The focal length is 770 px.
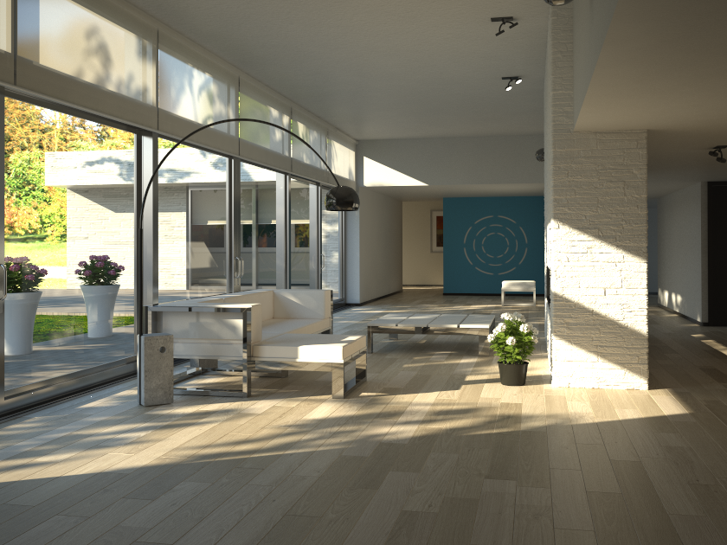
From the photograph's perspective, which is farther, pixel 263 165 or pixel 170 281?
pixel 263 165

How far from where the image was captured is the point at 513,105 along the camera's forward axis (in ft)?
34.6

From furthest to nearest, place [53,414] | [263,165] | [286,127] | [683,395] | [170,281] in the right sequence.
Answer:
1. [286,127]
2. [263,165]
3. [170,281]
4. [683,395]
5. [53,414]

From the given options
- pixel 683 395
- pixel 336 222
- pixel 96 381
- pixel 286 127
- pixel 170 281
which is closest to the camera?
pixel 683 395

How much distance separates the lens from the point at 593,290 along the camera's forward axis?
229 inches

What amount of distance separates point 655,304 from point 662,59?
452 inches

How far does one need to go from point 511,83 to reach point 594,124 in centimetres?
391

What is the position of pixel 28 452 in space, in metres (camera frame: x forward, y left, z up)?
(4.08, 1.75, -0.94)

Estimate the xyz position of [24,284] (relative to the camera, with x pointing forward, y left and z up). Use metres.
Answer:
(5.18, 2.27, -0.08)

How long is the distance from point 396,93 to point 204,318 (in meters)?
5.13

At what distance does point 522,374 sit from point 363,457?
2331 millimetres

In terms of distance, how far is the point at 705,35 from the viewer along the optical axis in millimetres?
3147

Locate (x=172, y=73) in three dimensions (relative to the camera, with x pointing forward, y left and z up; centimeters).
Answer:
(689, 172, 180)

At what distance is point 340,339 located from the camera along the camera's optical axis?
5.89 meters

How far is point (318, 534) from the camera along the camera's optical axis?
2.91 metres

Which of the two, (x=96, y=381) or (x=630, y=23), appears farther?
(x=96, y=381)

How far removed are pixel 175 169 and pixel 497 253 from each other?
10.9 m

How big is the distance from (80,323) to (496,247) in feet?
40.2

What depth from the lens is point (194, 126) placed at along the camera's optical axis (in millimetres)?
7345

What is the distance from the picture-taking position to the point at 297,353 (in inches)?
218

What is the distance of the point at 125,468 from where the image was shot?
3.78 metres

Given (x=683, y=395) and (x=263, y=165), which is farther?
(x=263, y=165)

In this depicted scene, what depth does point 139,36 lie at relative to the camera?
6.31m
